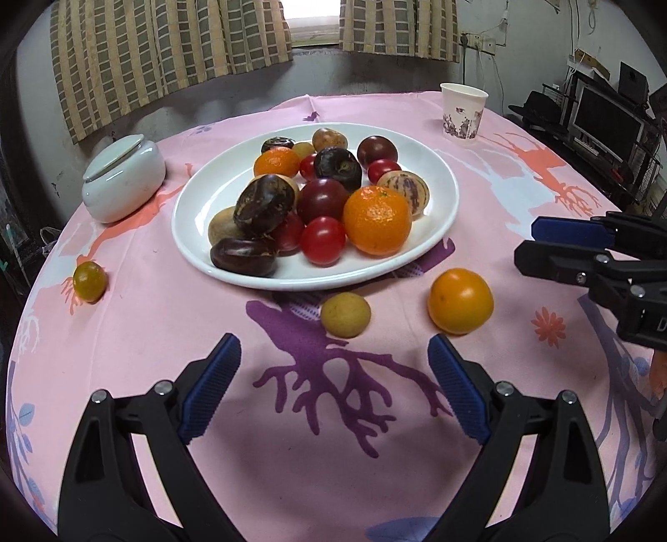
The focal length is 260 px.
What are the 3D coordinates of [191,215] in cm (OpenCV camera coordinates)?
(-12.8, -4.4, 20.3)

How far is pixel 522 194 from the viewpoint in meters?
0.230

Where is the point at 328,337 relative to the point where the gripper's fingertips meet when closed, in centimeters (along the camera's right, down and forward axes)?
(-0.3, 0.7, 1.2)

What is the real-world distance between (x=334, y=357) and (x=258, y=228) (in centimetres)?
8.7

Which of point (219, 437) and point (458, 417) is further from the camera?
point (219, 437)

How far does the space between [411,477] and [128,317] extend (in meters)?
0.224

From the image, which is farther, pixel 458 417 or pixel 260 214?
pixel 260 214

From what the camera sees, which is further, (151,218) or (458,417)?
(151,218)

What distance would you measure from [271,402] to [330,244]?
0.101 m

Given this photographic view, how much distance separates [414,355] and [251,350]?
96mm

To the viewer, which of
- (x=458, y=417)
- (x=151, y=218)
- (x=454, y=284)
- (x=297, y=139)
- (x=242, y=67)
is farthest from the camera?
(x=242, y=67)

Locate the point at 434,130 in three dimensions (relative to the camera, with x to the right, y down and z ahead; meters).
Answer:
(0.156, -0.207, 0.337)

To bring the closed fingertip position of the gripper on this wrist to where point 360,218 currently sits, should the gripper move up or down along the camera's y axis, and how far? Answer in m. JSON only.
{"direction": "up", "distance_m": 0.063}

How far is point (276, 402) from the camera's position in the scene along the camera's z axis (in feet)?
0.403

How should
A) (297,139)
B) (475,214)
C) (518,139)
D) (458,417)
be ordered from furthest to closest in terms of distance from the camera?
1. (518,139)
2. (297,139)
3. (475,214)
4. (458,417)

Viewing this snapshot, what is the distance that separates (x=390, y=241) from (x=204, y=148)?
1.109 ft

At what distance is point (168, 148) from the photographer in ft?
1.207

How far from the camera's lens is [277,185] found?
0.488ft

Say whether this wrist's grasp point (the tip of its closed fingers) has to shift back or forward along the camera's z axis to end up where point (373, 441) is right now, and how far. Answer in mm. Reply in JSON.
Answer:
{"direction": "back", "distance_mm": 24}

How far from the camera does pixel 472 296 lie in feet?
0.405

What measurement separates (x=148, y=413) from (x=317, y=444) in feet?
0.282

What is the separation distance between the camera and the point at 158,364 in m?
0.132

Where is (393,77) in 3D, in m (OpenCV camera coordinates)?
(0.235, -0.738, 0.795)

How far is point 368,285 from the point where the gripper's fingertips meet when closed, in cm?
4.9

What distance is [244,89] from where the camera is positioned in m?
0.724

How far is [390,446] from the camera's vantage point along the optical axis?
0.103 meters

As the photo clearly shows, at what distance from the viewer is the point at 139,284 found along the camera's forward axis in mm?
176
